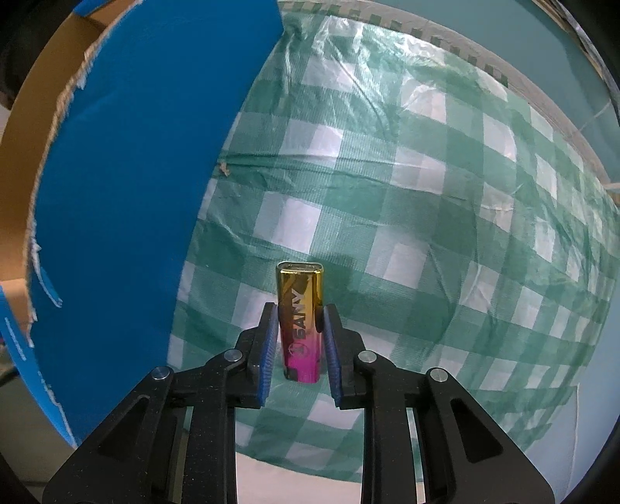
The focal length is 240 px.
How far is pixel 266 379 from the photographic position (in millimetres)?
75

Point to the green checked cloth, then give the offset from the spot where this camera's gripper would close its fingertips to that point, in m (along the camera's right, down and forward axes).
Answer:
[407,194], offset (0.064, -0.071, 0.003)

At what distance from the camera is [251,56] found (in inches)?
4.61

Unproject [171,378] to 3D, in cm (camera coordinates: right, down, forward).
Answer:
(-4.3, 4.2, 6.3)

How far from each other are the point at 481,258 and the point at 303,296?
122 millimetres

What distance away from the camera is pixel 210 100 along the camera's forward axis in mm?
105

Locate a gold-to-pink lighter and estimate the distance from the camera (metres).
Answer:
(300, 322), 0.119 metres

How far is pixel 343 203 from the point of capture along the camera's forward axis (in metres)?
0.137

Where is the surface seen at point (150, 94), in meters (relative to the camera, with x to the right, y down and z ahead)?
(-0.058, -0.061, 0.064)

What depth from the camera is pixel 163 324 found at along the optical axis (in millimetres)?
142

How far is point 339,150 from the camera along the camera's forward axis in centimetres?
13.5

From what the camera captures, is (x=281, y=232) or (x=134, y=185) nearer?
(x=134, y=185)

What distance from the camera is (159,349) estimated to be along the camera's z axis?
0.465ft

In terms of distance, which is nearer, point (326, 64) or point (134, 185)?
point (134, 185)

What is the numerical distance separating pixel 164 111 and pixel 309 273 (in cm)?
10.0

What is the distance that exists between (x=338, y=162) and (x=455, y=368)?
0.546 ft

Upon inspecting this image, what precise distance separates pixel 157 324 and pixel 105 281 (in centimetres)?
6.8

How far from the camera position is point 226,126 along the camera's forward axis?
0.136m

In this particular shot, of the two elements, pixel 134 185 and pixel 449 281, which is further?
pixel 449 281
